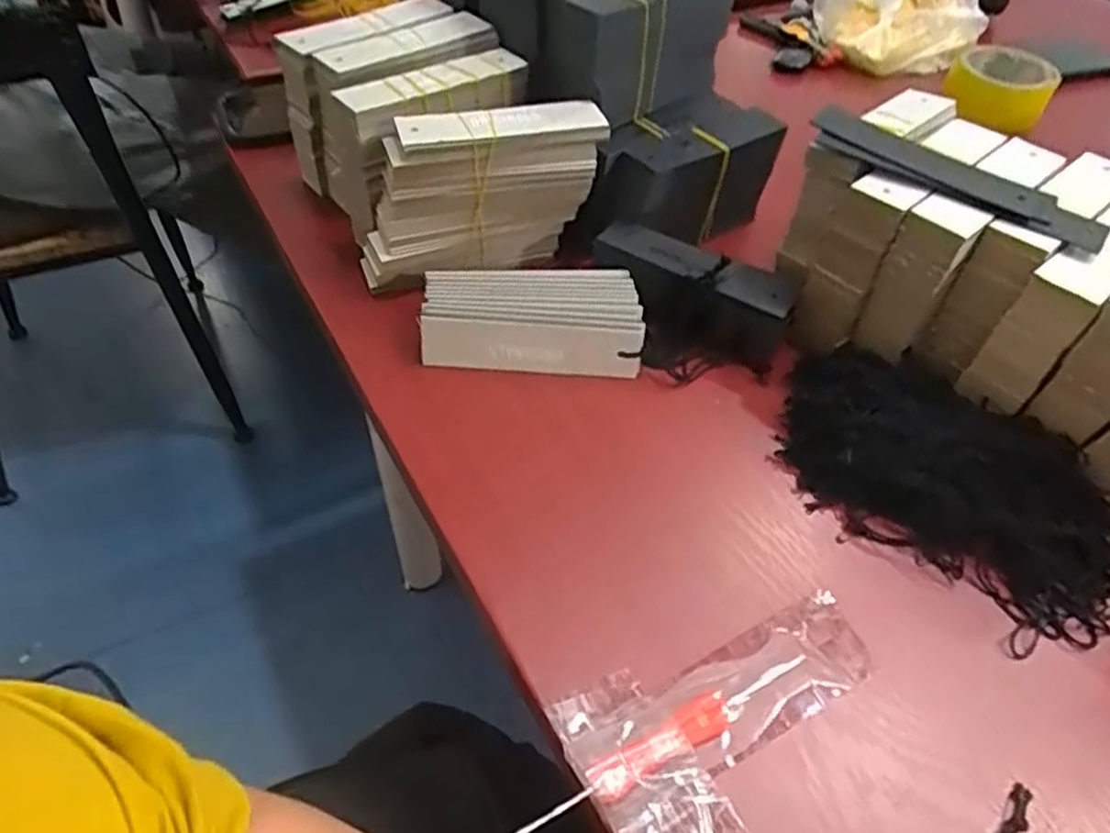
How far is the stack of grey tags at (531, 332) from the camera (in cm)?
43.6
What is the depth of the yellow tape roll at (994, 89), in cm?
72.6
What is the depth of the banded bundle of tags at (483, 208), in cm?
45.8
